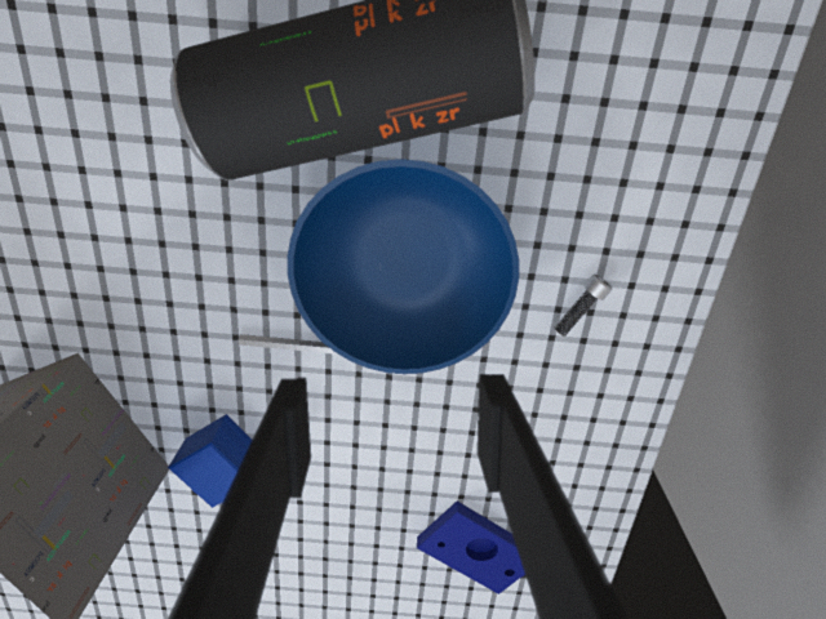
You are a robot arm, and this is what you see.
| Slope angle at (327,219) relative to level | 50° |
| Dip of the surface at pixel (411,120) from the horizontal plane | 41° |
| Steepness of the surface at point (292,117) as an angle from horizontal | 13° |
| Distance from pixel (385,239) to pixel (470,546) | 9 inches |
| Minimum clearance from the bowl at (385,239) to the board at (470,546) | 5 inches |
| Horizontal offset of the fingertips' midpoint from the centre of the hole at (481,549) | 9 inches |
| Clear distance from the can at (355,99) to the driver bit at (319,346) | 4 inches |
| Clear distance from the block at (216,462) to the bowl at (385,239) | 4 inches |
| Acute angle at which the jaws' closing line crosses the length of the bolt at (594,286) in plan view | 58° |
